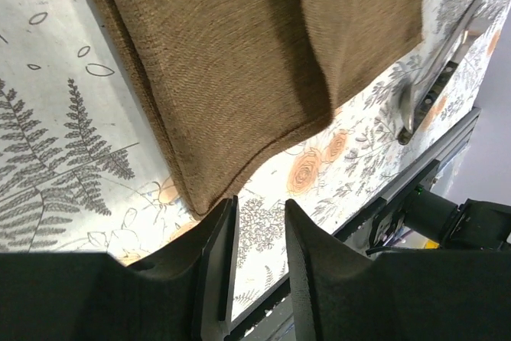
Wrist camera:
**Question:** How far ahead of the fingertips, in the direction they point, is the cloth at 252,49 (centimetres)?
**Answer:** 6 centimetres

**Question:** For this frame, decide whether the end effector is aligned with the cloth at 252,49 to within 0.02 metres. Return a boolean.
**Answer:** false

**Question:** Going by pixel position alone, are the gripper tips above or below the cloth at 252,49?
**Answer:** below

